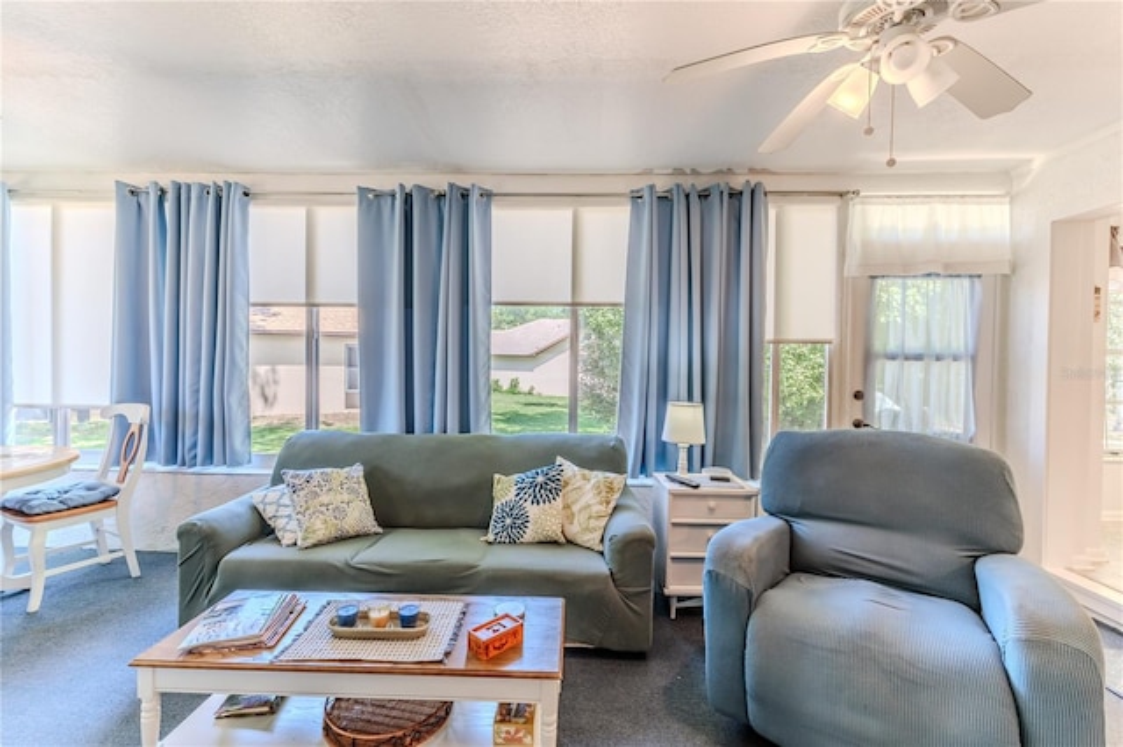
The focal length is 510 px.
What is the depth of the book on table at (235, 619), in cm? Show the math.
Endpoints: (179, 648), (306, 603)
Actual size ~ 43.2 cm
Size in pixels = sqrt((306 - 179)**2 + (648 - 603)**2) = 135 px
Depth = focal length * actual size / size in pixels = 510 * 43.2 / 135 = 163.2 cm
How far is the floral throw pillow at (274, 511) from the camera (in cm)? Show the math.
Endpoints: (269, 486), (284, 547)
Actual size ~ 30.0 cm
Size in pixels = sqrt((284 - 269)**2 + (547 - 486)**2) = 63 px
Depth = focal length * actual size / size in pixels = 510 * 30.0 / 63 = 242.9 cm
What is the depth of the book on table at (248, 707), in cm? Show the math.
Endpoints: (218, 707), (281, 702)
Actual size ~ 19.5 cm
Size in pixels = sqrt((281 - 218)**2 + (707 - 702)**2) = 63 px
Depth = focal length * actual size / size in pixels = 510 * 19.5 / 63 = 157.9 cm
